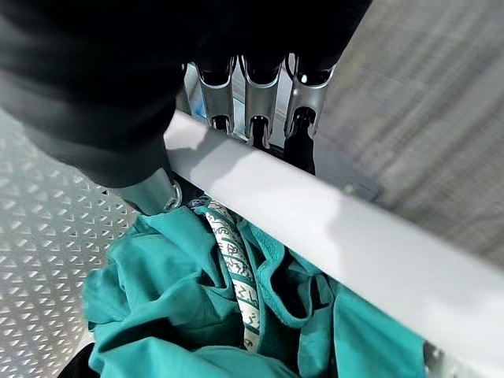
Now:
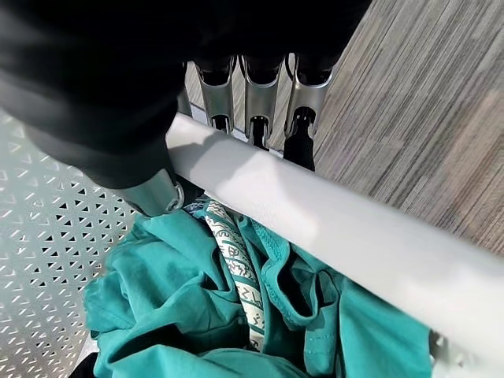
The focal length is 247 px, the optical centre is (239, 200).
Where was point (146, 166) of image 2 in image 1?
on the gripper
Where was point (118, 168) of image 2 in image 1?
on the gripper
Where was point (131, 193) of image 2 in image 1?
on the gripper
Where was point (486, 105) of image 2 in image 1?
out of view
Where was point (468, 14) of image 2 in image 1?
out of view
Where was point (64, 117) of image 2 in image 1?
on the gripper
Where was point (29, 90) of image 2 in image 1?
on the gripper
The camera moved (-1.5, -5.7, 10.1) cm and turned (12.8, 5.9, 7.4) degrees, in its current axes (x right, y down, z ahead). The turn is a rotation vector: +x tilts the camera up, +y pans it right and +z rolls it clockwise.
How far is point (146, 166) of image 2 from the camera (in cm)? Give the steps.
In image 1: it moves with the camera, so can't triangulate
Depth by eye ≈ 7.1 cm
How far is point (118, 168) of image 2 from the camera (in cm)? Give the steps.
In image 1: it moves with the camera, so can't triangulate
Depth by eye ≈ 6.3 cm
